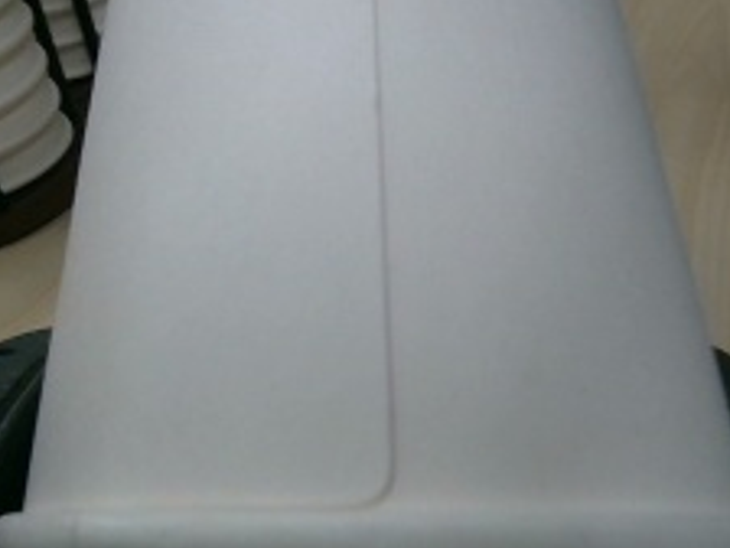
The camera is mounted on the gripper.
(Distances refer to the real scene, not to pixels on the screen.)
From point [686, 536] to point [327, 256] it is 3.8 cm.
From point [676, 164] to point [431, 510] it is 24.0 cm.
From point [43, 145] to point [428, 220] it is 24.0 cm.
